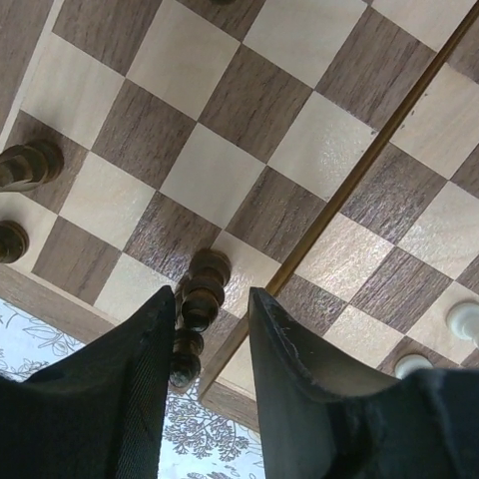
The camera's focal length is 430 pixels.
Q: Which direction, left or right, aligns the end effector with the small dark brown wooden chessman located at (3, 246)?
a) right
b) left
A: b
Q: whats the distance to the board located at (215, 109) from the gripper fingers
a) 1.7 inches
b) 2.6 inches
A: b
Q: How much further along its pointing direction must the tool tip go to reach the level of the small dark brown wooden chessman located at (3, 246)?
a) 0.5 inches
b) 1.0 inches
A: b
